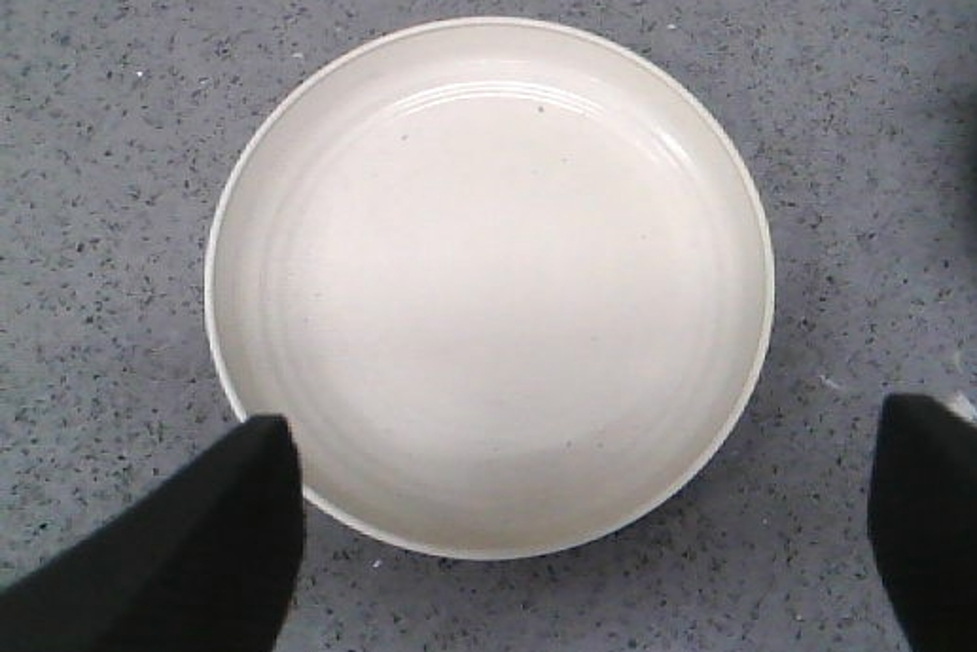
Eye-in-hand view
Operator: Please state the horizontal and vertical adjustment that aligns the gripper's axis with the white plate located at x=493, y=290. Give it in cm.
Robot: 3.1 cm to the left, 7.7 cm down
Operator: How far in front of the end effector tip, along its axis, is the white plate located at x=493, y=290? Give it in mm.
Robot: 215 mm
